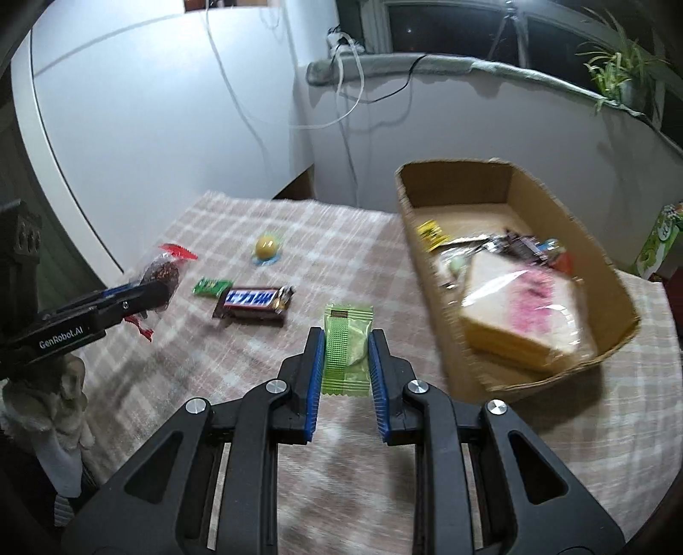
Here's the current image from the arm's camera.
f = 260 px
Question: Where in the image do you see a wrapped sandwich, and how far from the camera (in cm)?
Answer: (525, 311), 15 cm

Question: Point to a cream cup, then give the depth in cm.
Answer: This photo doesn't show any cream cup.

